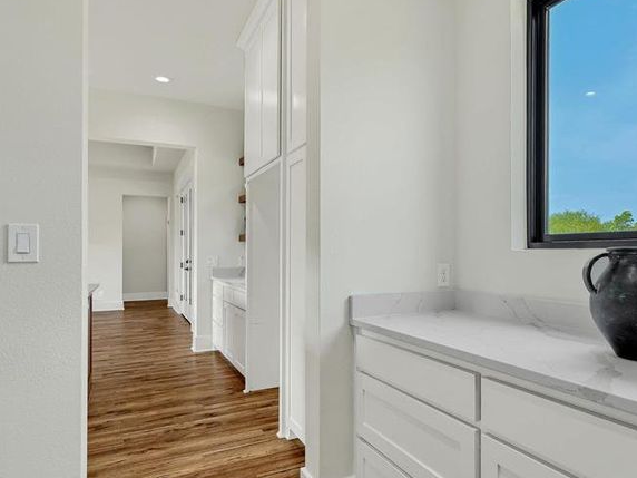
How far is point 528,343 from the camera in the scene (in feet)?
4.07

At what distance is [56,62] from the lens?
1481mm

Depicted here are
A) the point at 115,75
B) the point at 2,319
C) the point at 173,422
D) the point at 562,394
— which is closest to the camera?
the point at 562,394

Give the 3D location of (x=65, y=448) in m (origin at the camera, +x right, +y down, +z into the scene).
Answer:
(-0.81, 0.68, 1.46)

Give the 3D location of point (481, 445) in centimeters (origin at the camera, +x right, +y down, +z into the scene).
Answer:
(46, 57, 111)

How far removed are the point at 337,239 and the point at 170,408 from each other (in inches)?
85.0

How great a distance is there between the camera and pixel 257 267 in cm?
339

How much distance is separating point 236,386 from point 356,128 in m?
2.59

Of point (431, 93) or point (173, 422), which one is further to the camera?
point (173, 422)

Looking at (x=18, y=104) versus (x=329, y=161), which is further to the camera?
(x=329, y=161)

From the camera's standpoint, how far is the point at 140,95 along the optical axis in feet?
16.0

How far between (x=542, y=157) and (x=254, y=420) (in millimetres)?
2380

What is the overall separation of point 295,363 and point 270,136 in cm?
149

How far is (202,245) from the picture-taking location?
4.96 meters

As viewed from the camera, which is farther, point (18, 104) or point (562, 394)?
point (18, 104)

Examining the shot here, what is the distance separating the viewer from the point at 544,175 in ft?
5.70

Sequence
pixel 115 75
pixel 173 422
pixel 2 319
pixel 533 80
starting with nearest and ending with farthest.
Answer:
pixel 2 319 → pixel 533 80 → pixel 173 422 → pixel 115 75

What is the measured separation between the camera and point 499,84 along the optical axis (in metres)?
1.79

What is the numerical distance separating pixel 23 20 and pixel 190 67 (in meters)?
2.80

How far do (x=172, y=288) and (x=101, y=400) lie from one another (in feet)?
18.8

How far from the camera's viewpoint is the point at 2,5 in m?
1.44

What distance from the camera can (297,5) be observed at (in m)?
2.37

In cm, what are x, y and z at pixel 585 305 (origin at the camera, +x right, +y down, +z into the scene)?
(95, 24, 138)
